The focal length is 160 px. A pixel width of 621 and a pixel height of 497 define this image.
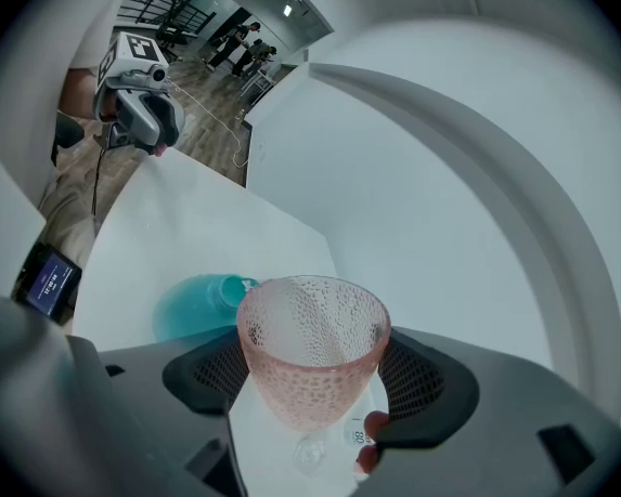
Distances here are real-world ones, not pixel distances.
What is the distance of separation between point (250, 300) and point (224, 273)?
0.655 feet

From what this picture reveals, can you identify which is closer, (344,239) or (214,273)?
(214,273)

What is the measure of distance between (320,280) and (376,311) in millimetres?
39

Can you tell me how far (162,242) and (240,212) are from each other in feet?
0.602

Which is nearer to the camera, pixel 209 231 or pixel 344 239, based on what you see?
pixel 209 231

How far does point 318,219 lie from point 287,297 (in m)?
0.735

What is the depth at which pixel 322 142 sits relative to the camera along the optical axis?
101.6 cm

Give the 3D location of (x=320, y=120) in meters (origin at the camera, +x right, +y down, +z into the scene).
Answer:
(0.074, -1.045, 1.142)

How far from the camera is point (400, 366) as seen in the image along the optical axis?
0.199 ft

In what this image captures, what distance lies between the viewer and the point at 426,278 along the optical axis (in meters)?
0.449

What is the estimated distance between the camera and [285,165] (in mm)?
1215

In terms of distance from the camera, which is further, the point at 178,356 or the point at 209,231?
the point at 209,231

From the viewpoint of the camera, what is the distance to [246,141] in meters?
2.128

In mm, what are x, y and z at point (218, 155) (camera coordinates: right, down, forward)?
(-1006, -1010, 1521)

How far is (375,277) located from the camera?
554 mm

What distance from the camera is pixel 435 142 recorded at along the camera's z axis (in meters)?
0.533

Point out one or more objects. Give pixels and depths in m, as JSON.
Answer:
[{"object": "pink dimpled cup", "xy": [311, 341], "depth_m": 0.107}]

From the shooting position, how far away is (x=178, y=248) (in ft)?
0.684
